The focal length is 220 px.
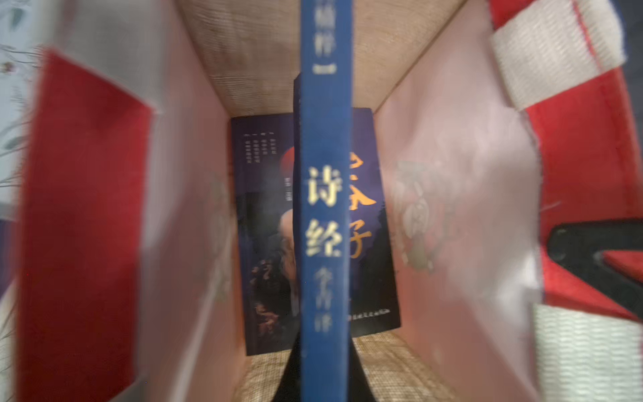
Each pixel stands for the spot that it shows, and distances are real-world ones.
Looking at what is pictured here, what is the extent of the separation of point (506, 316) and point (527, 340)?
12mm

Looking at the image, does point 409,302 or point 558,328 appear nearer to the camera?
point 558,328

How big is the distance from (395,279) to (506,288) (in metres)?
0.110

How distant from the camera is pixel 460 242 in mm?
147

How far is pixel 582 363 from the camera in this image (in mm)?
86

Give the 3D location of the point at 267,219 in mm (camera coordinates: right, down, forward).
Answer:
(-51, 17, 214)

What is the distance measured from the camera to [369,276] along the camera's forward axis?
0.704ft

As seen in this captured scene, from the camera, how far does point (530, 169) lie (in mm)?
104

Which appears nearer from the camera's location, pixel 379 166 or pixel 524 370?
pixel 524 370

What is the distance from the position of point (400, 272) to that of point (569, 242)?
13.9 centimetres

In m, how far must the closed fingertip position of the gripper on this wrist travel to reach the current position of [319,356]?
0.052

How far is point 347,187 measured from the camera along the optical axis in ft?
0.147

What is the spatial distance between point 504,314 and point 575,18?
4.94 inches

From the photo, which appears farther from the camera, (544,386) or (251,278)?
(251,278)

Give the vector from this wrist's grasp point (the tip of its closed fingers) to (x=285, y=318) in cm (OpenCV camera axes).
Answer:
(-3.3, 5.1, 11.2)

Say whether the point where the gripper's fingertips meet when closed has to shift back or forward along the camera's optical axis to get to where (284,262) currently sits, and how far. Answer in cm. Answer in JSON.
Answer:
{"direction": "forward", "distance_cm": 11.8}

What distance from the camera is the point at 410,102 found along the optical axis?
185mm

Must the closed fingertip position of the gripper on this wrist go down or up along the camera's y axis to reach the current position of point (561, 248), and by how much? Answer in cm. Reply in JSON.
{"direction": "up", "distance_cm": 3.3}

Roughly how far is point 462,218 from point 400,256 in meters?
0.079

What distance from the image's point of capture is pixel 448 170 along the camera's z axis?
0.504ft

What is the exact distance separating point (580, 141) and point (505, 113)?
0.032 meters

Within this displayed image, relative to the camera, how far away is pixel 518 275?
10.9 centimetres

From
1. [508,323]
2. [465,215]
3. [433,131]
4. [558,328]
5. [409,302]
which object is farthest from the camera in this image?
[409,302]

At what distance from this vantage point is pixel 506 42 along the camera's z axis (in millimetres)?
105

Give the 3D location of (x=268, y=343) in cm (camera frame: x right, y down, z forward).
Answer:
(-4.8, 12.0, 20.3)

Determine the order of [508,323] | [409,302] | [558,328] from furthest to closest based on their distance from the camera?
[409,302], [508,323], [558,328]

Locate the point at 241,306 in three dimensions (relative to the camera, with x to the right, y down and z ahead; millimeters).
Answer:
(-73, 90, 205)
